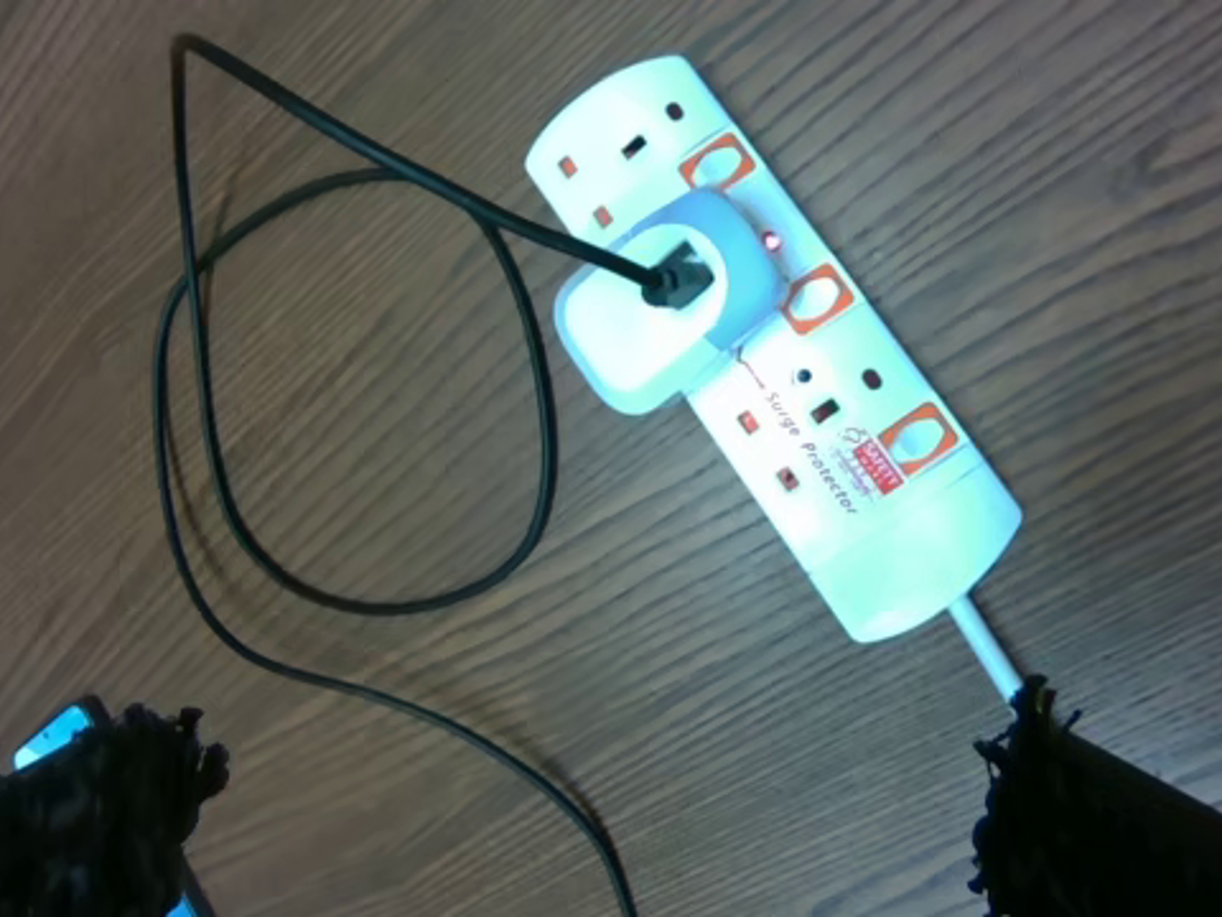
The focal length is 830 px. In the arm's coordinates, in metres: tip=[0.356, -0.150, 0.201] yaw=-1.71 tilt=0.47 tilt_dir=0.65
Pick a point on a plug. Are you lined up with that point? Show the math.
Plug: pixel (650, 334)
Spot straight below the gripper: (798, 510)
Offset right in the picture ≈ -0.040 m
Offset up in the picture ≈ 0.055 m
Picture right, in the arm's axes = (cos(yaw), sin(yaw)) = (cos(-1.71), sin(-1.71)) = (-0.139, -0.990)
Picture up, in the arm's axes = (-sin(yaw), cos(yaw)) = (0.990, -0.139)
Move = offset right × picture right + offset up × picture up = -0.040 × (-0.139, -0.990) + 0.055 × (0.990, -0.139) = (0.060, 0.032) m
Target = tip + move = (0.356, -0.150) + (0.060, 0.032) = (0.416, -0.118) m
Distance to move = √(0.060² + 0.032²) = 0.068 m
Lined up (within 0.02 m)? 0.068 ≥ 0.02, so no
